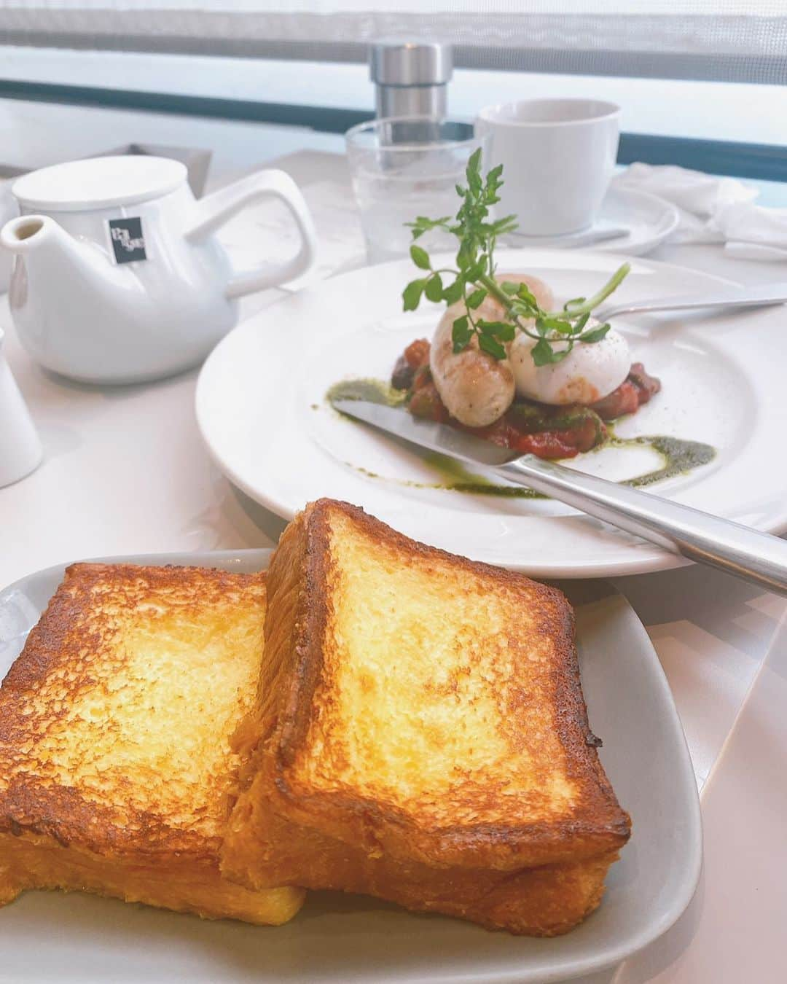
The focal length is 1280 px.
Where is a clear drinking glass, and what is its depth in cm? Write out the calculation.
Location: (409, 177)
Edges: (370, 262), (437, 120)
Apparent size = sqrt((437 - 370)^2 + (262 - 120)^2) = 157 px
Actual size ≈ 8.6 cm
Distance from the camera = focal length * actual size / apparent size = 1280 * 8.6 / 157 = 70.1 cm
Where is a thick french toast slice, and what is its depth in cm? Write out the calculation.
Location: (420, 733)
Edges: (281, 539), (562, 931)
Apparent size = sqrt((562 - 281)^2 + (931 - 539)^2) = 482 px
Actual size ≈ 14.7 cm
Distance from the camera = focal length * actual size / apparent size = 1280 * 14.7 / 482 = 39.0 cm
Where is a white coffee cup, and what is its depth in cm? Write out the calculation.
Location: (553, 160)
Edges: (551, 100), (556, 234)
Apparent size = sqrt((556 - 551)^2 + (234 - 100)^2) = 134 px
Actual size ≈ 7.3 cm
Distance from the camera = focal length * actual size / apparent size = 1280 * 7.3 / 134 = 69.7 cm
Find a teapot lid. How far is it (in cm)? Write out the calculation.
Location: (100, 182)
Edges: (13, 192), (186, 172)
Apparent size = sqrt((186 - 13)^2 + (192 - 172)^2) = 174 px
Actual size ≈ 7.7 cm
Distance from the camera = focal length * actual size / apparent size = 1280 * 7.7 / 174 = 56.6 cm
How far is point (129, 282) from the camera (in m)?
0.56
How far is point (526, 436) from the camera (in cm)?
52.7
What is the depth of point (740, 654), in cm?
44.8
